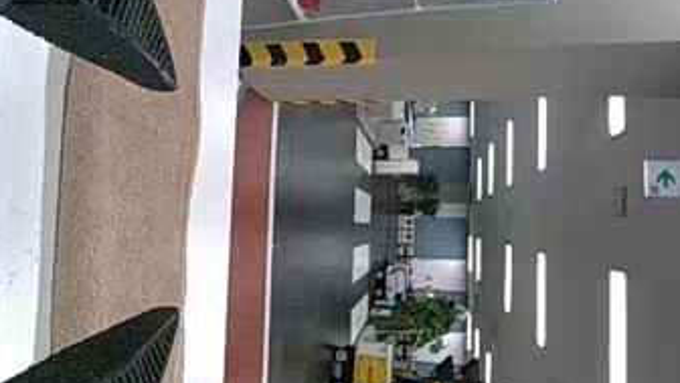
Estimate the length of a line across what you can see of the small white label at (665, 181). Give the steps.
Real size ≈ 22.4 cm
Endpoints: (665, 161), (665, 197)
Apparent size = 197 - 161 = 36 px
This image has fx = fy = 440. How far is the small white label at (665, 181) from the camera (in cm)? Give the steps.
Depth = focal length × real size / apparent size = 440 × 22.4 / 36 = 273.8 cm
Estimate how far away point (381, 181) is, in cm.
990.7
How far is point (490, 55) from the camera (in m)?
2.078
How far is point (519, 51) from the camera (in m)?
2.023
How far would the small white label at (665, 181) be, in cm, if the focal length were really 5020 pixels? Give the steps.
Depth = focal length × real size / apparent size = 5020 × 22.4 / 36 = 3123.6 cm
